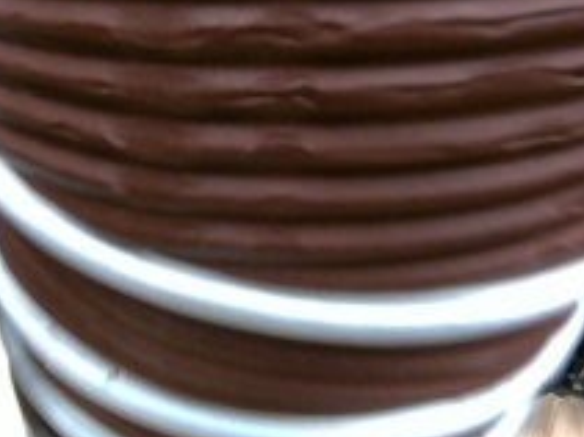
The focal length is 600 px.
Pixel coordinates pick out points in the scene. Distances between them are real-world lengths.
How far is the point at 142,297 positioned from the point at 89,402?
0.053ft

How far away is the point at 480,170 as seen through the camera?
45 millimetres

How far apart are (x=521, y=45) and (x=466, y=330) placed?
0.023 m

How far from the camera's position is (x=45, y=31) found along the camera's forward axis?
1.70 inches

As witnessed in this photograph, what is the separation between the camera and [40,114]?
1.80 inches

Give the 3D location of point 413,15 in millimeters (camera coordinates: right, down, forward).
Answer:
(8, -13, 40)

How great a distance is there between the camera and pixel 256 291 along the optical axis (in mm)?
47

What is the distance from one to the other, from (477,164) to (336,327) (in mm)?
16

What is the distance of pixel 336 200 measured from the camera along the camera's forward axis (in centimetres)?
4.4

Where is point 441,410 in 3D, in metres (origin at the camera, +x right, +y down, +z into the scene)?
(0.013, 0.017, 0.056)

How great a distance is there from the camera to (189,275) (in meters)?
0.047

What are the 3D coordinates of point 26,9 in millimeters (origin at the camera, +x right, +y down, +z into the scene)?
(-20, -16, 43)

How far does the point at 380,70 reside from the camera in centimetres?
4.1

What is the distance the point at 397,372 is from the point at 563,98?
25 mm

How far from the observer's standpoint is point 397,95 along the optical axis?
42 millimetres

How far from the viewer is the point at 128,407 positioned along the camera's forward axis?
53 millimetres
